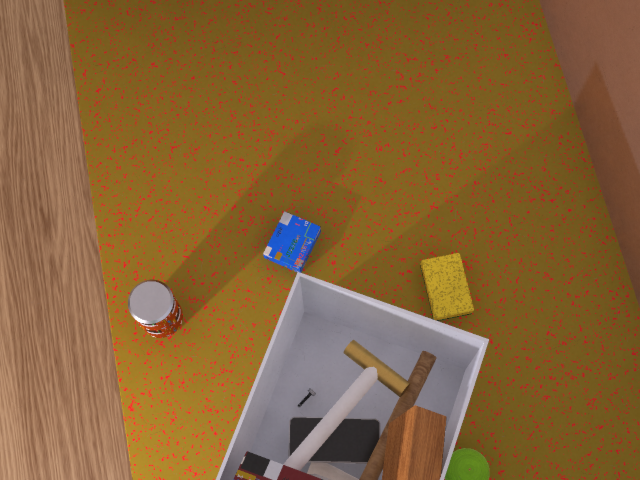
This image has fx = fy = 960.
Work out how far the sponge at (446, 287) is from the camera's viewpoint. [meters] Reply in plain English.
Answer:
About 1.64 metres from the camera.
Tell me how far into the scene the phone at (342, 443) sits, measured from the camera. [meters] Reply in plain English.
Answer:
Approximately 1.52 metres.
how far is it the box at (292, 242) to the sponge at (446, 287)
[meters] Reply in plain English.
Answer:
They're about 0.27 metres apart.
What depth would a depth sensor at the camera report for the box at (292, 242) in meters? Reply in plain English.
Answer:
About 1.67 metres.
